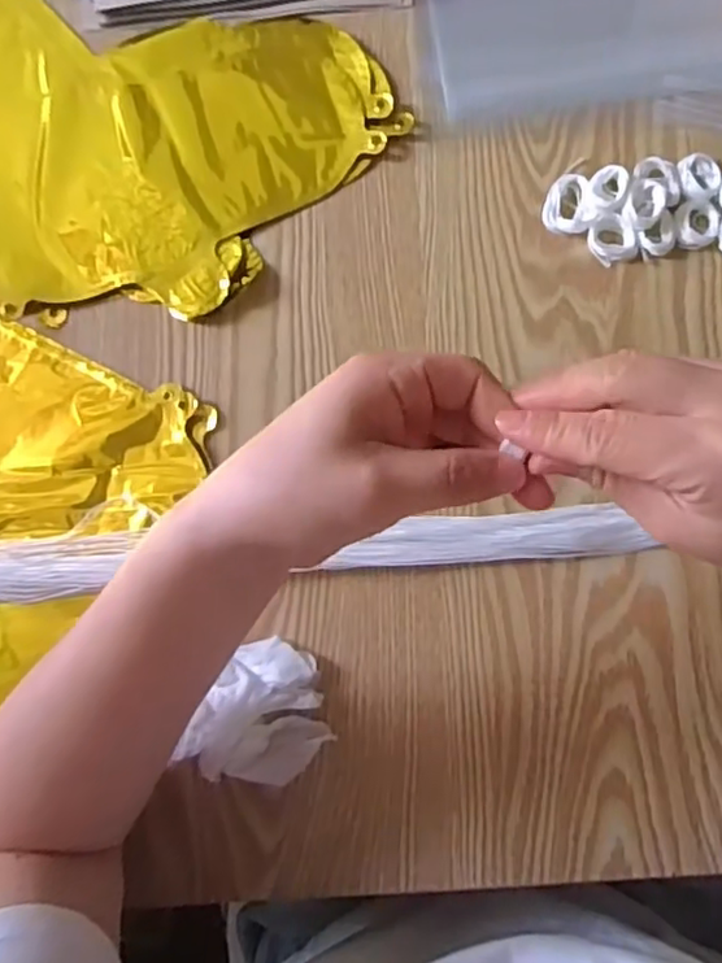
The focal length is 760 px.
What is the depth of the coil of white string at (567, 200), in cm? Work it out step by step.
Edges: (567, 173), (567, 235)
Real size ≈ 3.6 cm
Size in the image = 235 - 173 = 62 px
Depth = focal length * real size / size in the image = 760 * 3.6 / 62 = 44.1 cm
